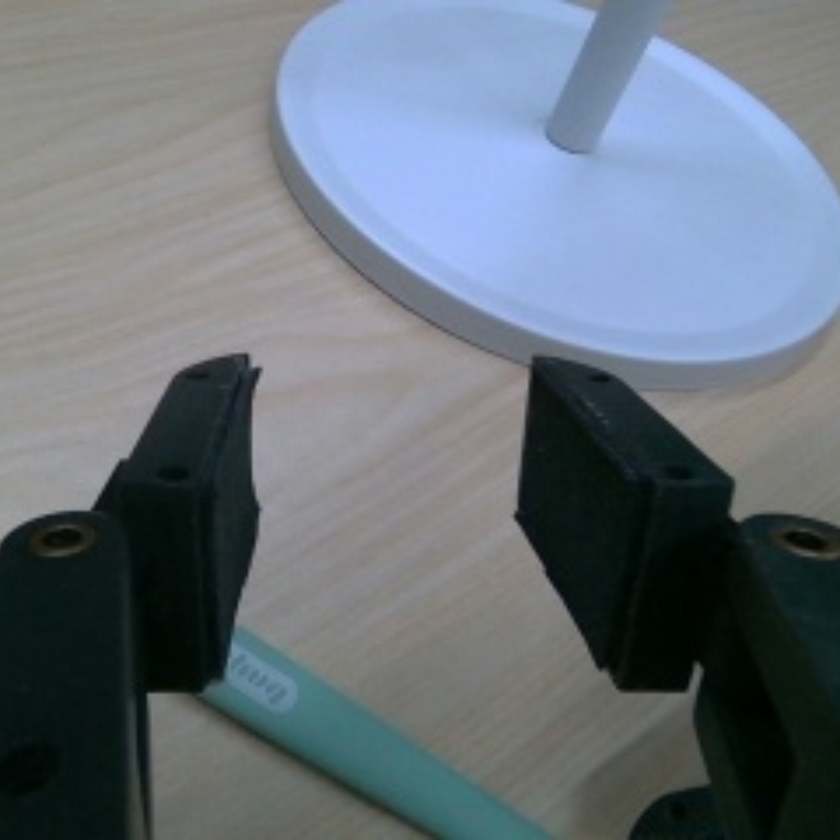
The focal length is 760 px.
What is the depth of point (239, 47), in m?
0.283
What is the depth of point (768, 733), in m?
0.071
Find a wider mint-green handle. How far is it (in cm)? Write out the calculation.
Location: (281, 701)
Edge pixels: (354, 787), (392, 729)
Apparent size = sqrt((392 - 354)^2 + (787 - 729)^2) = 69 px
True size ≈ 1.2 cm
Distance = focal length * true size / apparent size = 760 * 1.2 / 69 = 13.2 cm
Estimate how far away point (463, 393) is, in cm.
20.5
